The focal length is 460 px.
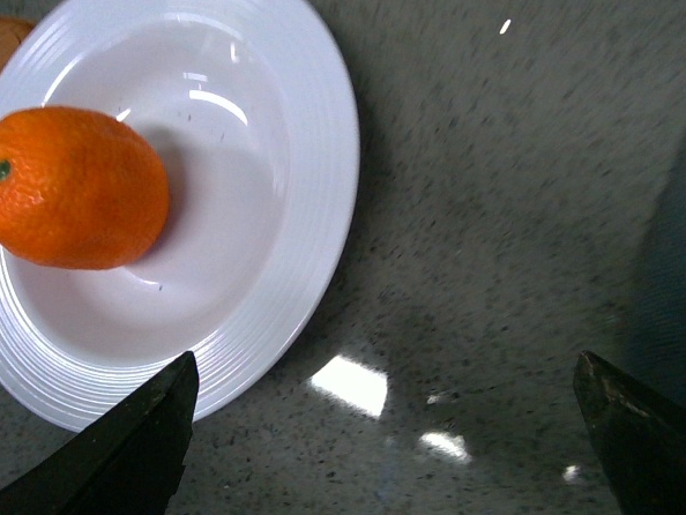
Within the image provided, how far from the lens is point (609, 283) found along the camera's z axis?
165mm

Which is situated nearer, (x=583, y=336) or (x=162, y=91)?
(x=583, y=336)

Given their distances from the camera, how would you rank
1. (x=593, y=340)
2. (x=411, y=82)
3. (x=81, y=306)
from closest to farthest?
(x=593, y=340), (x=411, y=82), (x=81, y=306)

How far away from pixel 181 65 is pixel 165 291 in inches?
4.38

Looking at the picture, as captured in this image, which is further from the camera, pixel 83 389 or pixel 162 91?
pixel 162 91

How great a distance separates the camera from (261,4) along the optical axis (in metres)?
0.19

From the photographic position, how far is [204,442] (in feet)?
0.70

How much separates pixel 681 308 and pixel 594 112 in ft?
0.25

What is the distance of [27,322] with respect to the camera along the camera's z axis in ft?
0.69

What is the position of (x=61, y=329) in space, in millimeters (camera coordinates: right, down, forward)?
(-130, 33, 210)

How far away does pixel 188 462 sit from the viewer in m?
0.22

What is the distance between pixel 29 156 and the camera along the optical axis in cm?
16.3

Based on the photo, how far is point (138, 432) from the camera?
74 millimetres

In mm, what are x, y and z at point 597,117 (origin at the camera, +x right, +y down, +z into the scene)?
(94, -52, 170)

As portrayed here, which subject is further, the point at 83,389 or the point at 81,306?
the point at 81,306

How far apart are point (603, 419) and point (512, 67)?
0.463 ft

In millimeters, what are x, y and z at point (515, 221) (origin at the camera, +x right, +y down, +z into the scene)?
(66, -14, 177)

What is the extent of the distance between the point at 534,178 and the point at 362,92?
0.264ft

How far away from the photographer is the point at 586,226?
0.17m

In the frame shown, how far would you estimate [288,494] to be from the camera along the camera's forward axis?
0.20 metres

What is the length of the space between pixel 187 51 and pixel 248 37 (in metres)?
0.04

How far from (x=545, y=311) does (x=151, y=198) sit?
6.54 inches

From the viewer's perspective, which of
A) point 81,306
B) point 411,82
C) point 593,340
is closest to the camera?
point 593,340
